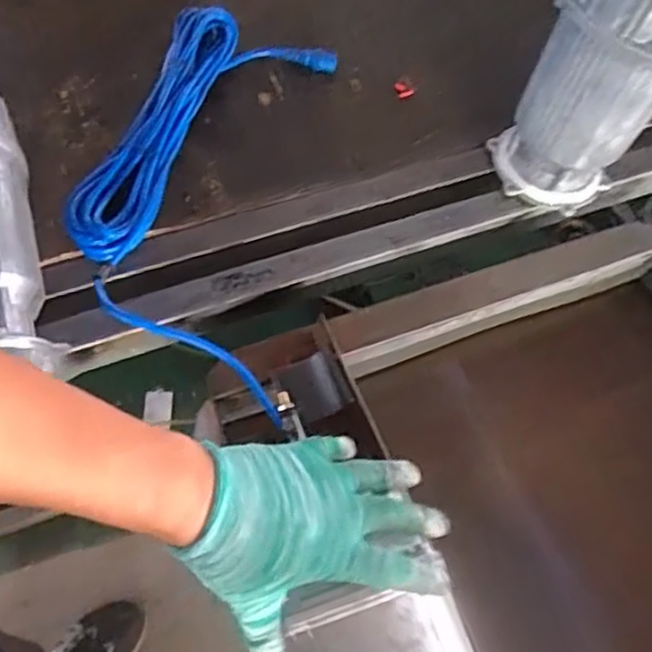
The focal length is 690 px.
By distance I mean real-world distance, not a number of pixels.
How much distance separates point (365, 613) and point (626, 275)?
1.808ft

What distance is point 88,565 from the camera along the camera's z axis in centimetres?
134.0

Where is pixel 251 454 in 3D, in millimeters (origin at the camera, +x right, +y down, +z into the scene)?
(-52, 86, 478)

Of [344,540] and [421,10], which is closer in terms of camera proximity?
[344,540]

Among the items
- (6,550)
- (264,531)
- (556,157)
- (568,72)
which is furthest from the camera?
(6,550)

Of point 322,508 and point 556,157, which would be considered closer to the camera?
point 322,508

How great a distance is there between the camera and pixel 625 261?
2.640 feet

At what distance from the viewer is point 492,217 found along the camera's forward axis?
31.05 inches

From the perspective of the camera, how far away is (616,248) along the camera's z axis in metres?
0.787

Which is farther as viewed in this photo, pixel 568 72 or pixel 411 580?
pixel 568 72

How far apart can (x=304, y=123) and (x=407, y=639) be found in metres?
0.568

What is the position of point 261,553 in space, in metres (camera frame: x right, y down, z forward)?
(-0.041, 0.136, 0.433)

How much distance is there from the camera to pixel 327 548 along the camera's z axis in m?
0.449

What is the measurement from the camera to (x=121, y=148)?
722 millimetres

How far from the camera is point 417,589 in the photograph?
0.467 meters

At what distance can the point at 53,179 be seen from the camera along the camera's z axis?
2.467 ft

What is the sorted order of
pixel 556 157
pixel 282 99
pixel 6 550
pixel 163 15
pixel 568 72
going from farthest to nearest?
pixel 6 550 > pixel 163 15 > pixel 282 99 > pixel 556 157 > pixel 568 72

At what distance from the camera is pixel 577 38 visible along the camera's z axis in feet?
2.051

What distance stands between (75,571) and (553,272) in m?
1.059

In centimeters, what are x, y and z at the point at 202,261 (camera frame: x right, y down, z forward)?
(-13.1, -6.9, 71.4)

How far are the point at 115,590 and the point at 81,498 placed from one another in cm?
106.8

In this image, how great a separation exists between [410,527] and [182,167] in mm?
447

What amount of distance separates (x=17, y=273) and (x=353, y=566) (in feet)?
1.178
